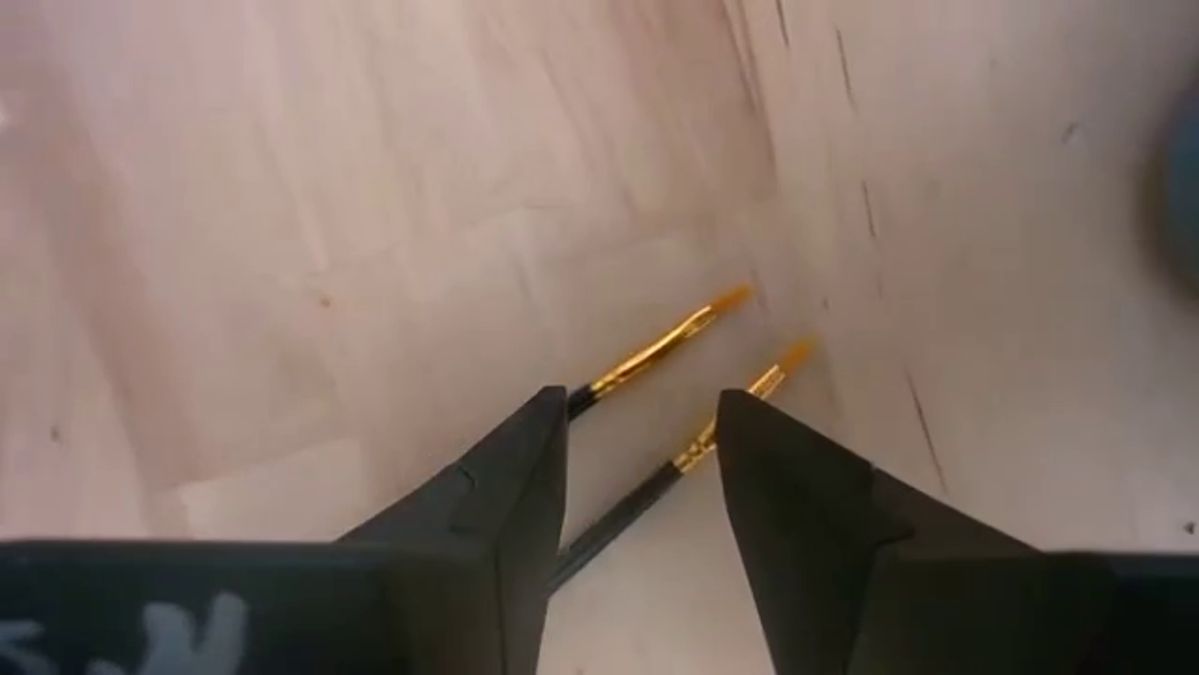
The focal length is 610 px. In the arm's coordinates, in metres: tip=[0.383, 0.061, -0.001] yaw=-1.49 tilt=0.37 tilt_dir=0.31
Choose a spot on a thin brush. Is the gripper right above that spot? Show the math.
Thin brush: at (656, 486)
Spot straight below the gripper: (653, 437)
Gap right in the picture ≈ 0.001 m
Gap up in the picture ≈ -0.009 m
Picture right, in the arm's axes = (cos(yaw), sin(yaw)) = (cos(-1.49), sin(-1.49)) = (0.081, -0.997)
Picture up, in the arm's axes = (-sin(yaw), cos(yaw)) = (0.997, 0.081)
Move = gap right * picture right + gap up * picture up = 0.001 * (0.081, -0.997) + (-0.009) * (0.997, 0.081) = (-0.009, -0.002) m
Goal = tip + move = (0.383, 0.061) + (-0.009, -0.002) = (0.374, 0.059) m
Length of the move = sqrt((-0.009)^2 + (-0.002)^2) = 0.009 m
Lined up (within 0.02 m)? 0.009 < 0.02, so yes
